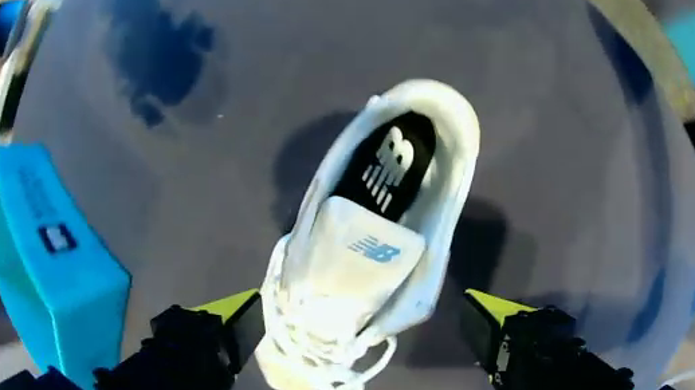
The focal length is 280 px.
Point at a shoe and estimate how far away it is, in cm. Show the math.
Pixel: (356, 274)
Opposite edges: (296, 218), (445, 263)
Size in the image = √((445 - 296)² + (263 - 218)²) = 156 px
Real size ≈ 8.9 cm
Depth = focal length · real size / size in the image = 280 · 8.9 / 156 = 16.0 cm
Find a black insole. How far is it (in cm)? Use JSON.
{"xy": [383, 177], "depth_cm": 20.8}
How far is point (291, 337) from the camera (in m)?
0.173
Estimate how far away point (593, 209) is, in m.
0.245
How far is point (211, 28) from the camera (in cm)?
24.4
